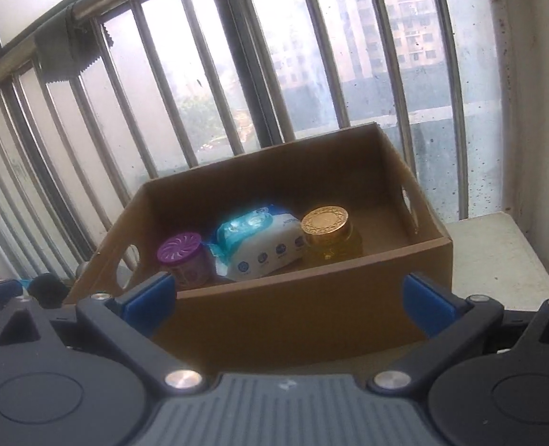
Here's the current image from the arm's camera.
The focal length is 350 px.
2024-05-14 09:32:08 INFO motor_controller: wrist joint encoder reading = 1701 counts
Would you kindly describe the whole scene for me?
An open brown box with oval hand holes sits in front of windows with metal bars, holding a purple-lidded container, a blue-and-white package and a jar with a gold-coloured lid. Black gripper arms with blue pads reach in from the bottom of the view. Outside the hazy glass, a tall building is faintly visible.
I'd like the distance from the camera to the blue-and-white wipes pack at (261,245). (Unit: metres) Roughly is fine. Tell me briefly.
0.45 m, roughly.
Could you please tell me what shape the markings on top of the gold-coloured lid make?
Concentric rings
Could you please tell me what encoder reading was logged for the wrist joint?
1701 counts
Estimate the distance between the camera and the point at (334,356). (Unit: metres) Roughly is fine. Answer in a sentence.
That's 0.34 m.
